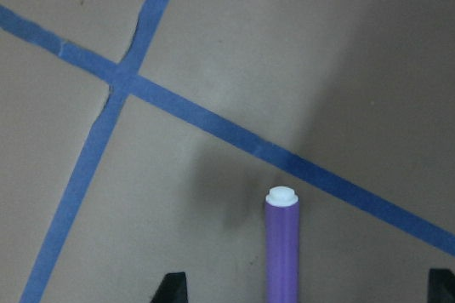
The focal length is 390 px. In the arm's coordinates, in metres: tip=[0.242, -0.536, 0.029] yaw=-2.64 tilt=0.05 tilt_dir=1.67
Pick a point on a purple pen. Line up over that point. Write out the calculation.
Purple pen: pixel (282, 200)
Spot straight below the gripper: (301, 245)
Gap right in the picture: about -0.009 m
Gap up in the picture: about 0.023 m
Picture right, in the arm's axes = (cos(yaw), sin(yaw)) = (cos(-2.64), sin(-2.64)) = (-0.877, -0.481)
Picture up, in the arm's axes = (-sin(yaw), cos(yaw)) = (0.481, -0.877)
Move = gap right * picture right + gap up * picture up = -0.009 * (-0.877, -0.481) + 0.023 * (0.481, -0.877) = (0.019, -0.016) m
Goal = tip + move = (0.242, -0.536) + (0.019, -0.016) = (0.261, -0.552) m
Length of the move = sqrt(0.019^2 + (-0.016)^2) = 0.025 m
Lined up already (within 0.02 m)? 0.025 >= 0.02, so no
